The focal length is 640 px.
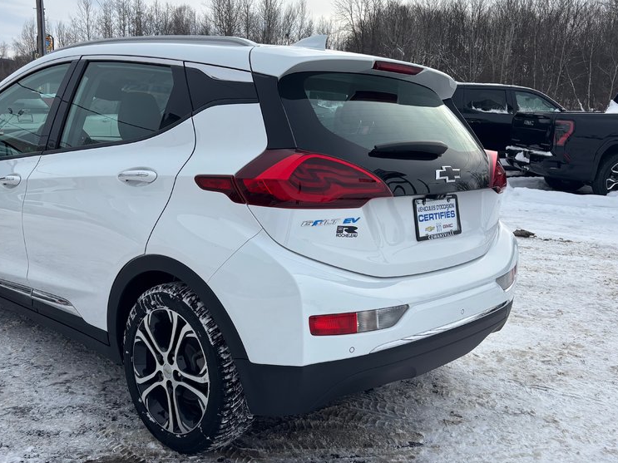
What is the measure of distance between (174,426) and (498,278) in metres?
1.64

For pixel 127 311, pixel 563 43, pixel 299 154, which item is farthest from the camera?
pixel 563 43

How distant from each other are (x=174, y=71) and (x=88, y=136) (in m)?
0.66

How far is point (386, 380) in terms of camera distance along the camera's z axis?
2.56 metres

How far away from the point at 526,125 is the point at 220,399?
1062 cm

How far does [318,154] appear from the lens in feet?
7.91

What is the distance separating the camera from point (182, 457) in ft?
9.09

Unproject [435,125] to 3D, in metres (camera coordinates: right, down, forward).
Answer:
(0.58, -0.48, 2.99)

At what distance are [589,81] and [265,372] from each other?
164ft

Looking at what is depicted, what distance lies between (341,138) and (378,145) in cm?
17

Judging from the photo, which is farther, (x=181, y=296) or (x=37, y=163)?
(x=37, y=163)

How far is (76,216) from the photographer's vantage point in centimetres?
309

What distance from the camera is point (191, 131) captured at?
105 inches

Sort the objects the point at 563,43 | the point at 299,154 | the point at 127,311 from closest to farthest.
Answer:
the point at 299,154 < the point at 127,311 < the point at 563,43

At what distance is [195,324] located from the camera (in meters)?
2.56

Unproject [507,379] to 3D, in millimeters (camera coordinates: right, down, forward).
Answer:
(1138, 850, 3709)

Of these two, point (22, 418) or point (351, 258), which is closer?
point (351, 258)

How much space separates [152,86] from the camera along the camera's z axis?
2938mm

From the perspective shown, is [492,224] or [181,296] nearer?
[181,296]

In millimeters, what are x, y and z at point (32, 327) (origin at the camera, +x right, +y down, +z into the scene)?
(-1890, 654, 4304)

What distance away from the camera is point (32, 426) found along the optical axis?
2972 millimetres

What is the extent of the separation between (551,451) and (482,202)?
118 centimetres

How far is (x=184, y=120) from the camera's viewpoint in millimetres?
2716
